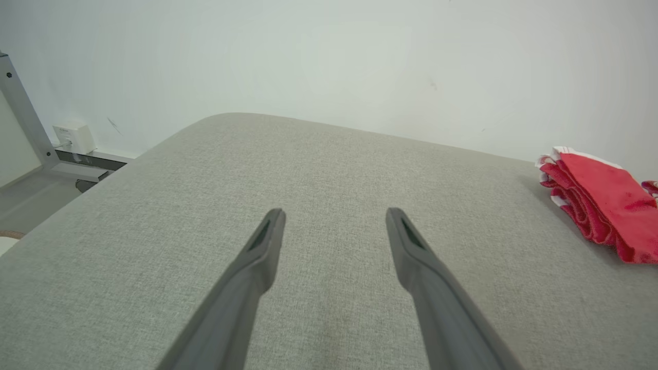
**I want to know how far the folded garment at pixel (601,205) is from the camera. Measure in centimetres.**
25.0 cm

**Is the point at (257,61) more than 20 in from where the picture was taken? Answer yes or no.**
yes

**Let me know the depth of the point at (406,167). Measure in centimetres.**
34.7 cm

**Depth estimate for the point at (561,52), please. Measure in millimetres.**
519 mm

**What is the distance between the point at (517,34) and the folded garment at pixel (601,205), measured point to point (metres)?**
0.458 m

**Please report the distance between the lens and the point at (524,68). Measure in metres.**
0.545 m

